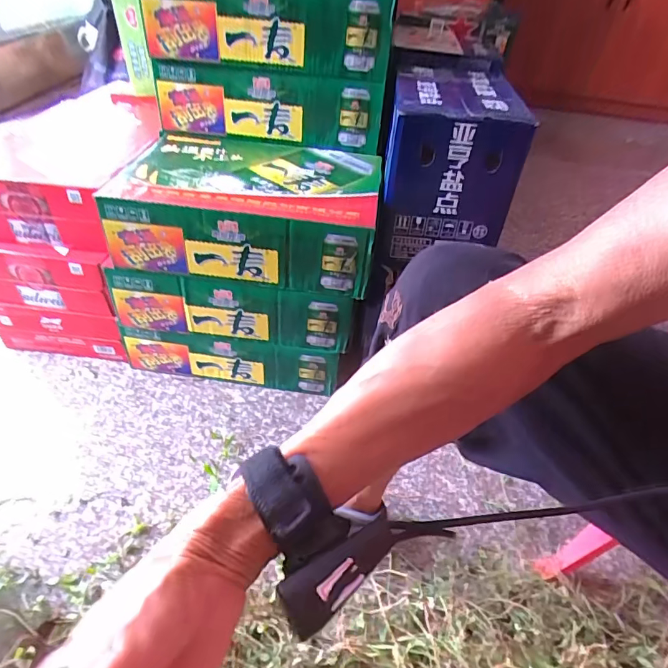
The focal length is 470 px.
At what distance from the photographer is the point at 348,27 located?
76.8cm

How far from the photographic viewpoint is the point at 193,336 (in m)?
0.828

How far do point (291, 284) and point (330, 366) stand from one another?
0.185m

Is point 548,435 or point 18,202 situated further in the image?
point 18,202

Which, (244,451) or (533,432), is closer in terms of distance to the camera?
(533,432)

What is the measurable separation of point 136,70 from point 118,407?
789mm

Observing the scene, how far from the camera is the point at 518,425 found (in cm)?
35.8

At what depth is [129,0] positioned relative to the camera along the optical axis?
0.955 m

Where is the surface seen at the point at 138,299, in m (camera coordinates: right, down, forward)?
(-0.328, -0.058, 0.780)

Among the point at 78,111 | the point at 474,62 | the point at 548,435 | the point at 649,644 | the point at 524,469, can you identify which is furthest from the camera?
the point at 78,111

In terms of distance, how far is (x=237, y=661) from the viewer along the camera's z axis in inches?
20.83

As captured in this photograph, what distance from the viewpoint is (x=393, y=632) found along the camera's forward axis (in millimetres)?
564

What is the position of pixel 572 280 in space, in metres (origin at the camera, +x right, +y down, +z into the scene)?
(0.124, -0.028, 0.242)

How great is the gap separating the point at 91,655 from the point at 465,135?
27.05 inches

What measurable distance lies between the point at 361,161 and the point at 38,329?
0.690m

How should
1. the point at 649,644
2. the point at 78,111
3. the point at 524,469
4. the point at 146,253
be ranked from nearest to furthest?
the point at 524,469 → the point at 649,644 → the point at 146,253 → the point at 78,111

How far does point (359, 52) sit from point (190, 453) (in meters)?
0.728

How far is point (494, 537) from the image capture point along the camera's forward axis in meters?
0.697

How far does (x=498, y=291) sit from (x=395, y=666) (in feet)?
1.606

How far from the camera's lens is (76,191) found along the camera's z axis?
0.734 metres

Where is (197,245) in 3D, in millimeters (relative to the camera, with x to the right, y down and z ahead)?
(-206, -133, 702)

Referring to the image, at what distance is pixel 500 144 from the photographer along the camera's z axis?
26.26 inches

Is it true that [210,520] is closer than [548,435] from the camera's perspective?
Yes
